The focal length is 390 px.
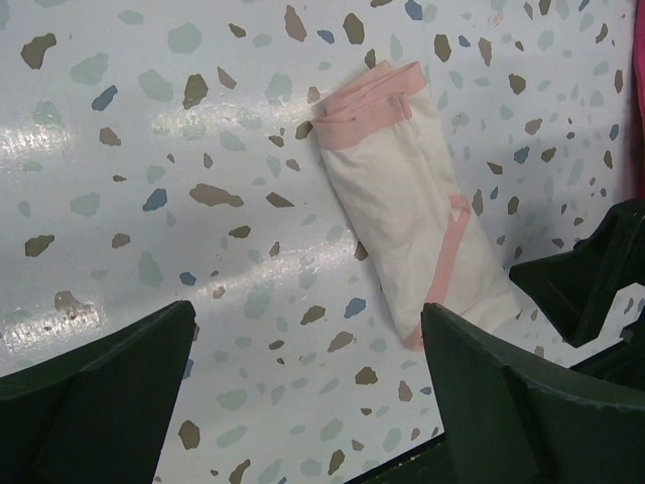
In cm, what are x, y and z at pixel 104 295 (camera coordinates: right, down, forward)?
(-12.6, 2.8, 21.8)

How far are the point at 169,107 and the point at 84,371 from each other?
17.4cm

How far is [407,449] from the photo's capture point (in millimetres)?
323

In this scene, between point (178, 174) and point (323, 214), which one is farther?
point (323, 214)

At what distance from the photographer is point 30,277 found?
203 millimetres

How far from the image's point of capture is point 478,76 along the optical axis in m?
0.297

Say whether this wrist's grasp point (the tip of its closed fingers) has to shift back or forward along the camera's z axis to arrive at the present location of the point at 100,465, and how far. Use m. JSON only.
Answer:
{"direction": "back", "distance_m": 0.062}

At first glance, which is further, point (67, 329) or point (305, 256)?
point (305, 256)

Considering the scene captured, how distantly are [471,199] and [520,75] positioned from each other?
0.356ft

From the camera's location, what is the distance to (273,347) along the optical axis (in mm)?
263

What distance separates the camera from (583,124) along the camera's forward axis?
35.0 cm

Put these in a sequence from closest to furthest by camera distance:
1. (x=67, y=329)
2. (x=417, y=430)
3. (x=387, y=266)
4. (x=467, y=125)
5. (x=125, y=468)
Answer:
(x=125, y=468) < (x=67, y=329) < (x=387, y=266) < (x=467, y=125) < (x=417, y=430)

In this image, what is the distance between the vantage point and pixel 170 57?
0.701 ft

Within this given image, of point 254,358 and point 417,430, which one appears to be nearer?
point 254,358

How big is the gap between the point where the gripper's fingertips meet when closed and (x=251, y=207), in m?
0.114

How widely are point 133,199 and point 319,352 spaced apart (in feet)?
0.512

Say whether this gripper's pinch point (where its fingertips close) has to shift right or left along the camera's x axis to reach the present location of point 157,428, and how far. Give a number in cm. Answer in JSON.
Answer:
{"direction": "left", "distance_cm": 4.3}

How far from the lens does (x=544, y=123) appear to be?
13.04 inches

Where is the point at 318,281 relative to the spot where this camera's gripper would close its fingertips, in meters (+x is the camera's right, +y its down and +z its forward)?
(0.001, 0.001, 0.121)

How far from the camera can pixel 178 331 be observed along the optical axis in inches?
5.22

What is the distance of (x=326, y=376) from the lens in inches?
11.11

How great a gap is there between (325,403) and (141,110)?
0.739ft

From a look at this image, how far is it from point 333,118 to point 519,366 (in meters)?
0.197

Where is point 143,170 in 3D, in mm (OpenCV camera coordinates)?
(-103, -41, 217)

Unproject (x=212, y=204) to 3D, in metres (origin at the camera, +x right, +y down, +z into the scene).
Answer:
(-0.070, -0.024, 0.234)

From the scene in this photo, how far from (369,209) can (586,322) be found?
6.03 inches

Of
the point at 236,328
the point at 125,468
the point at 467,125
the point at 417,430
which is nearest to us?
the point at 125,468
